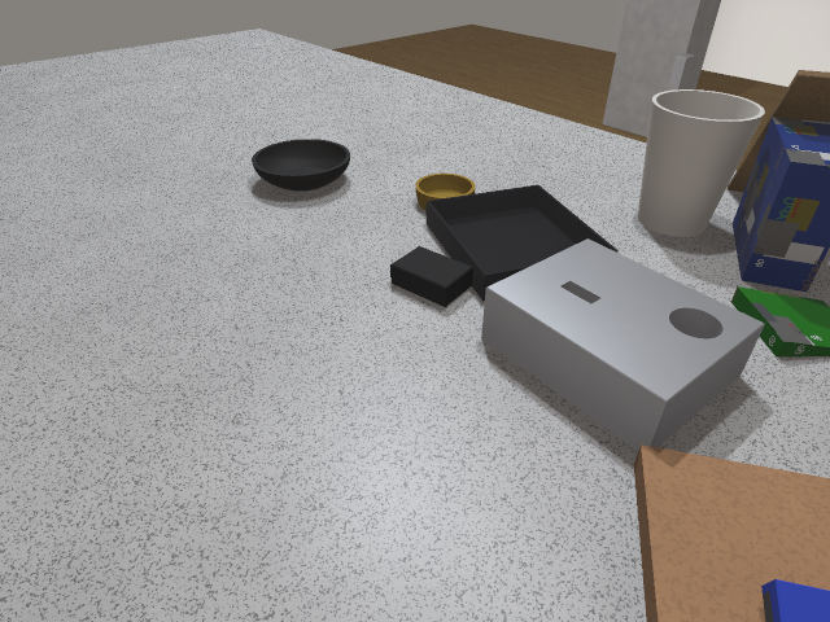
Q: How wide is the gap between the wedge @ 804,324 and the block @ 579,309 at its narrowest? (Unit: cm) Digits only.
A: 3.2
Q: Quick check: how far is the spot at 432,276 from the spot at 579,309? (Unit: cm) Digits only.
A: 10.1
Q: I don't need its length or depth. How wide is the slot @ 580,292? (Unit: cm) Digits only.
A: 0.9
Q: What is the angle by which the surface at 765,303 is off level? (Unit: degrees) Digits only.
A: 11
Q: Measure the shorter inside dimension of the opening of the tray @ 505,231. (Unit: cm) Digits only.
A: 9.5
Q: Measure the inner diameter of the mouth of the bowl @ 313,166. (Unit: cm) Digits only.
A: 8.1
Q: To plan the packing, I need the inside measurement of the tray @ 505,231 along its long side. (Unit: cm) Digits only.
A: 10.9
